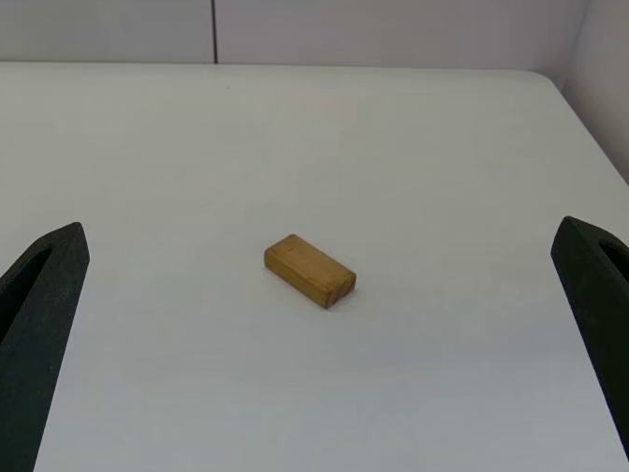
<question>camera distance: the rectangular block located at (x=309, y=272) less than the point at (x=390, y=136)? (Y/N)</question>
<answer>Y</answer>
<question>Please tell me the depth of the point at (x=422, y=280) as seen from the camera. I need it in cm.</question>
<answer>44.0 cm</answer>
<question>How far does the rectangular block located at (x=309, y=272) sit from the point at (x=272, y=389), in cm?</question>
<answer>8.6 cm</answer>
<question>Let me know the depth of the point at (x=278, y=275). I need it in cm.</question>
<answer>41.9 cm</answer>
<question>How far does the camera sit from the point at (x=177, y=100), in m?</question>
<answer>0.605 m</answer>
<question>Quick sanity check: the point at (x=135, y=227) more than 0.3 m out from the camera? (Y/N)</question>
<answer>Y</answer>
